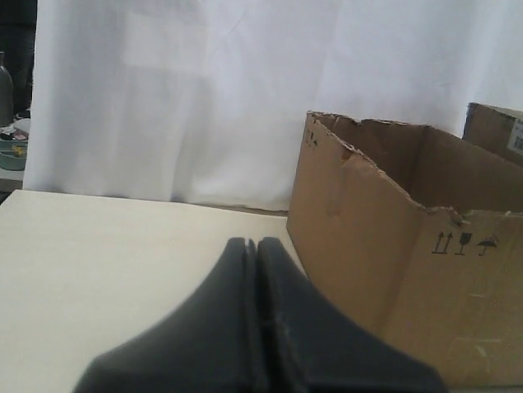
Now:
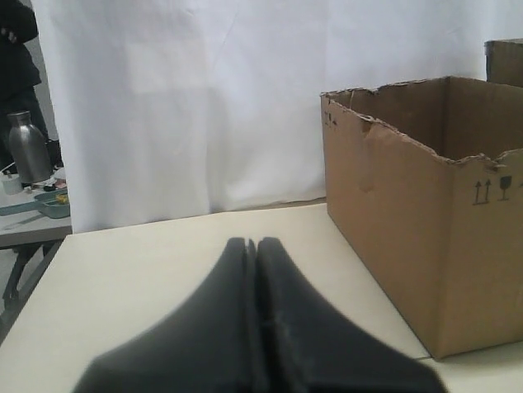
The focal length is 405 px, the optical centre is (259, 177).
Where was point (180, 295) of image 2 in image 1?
[123, 278]
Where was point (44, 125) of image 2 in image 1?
[17, 71]
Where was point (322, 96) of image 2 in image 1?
[309, 114]
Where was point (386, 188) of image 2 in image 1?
[352, 218]
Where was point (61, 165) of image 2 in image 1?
[25, 116]
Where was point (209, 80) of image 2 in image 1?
[203, 70]
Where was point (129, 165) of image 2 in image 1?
[100, 134]
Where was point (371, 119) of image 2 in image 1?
[353, 148]
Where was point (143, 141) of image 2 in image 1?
[120, 113]
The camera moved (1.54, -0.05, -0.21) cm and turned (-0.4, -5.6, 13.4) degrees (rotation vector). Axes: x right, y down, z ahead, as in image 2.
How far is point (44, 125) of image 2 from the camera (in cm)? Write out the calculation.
Same point in image 1: (17, 71)
Lens distortion: small
With the camera's turn undone = (17, 71) rotated by (0.4, 5.6, -13.4) degrees = (50, 125)
Disparity in x = 50 − 44 = 6 px, too small to triangulate
Depth ≈ 104.7 cm
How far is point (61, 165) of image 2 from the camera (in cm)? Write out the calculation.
Same point in image 1: (25, 116)
Lens distortion: small
With the camera's turn undone = (25, 116) rotated by (0.4, 5.6, -13.4) degrees = (67, 165)
Disparity in x = 67 − 61 = 6 px, too small to triangulate
Depth ≈ 102.2 cm
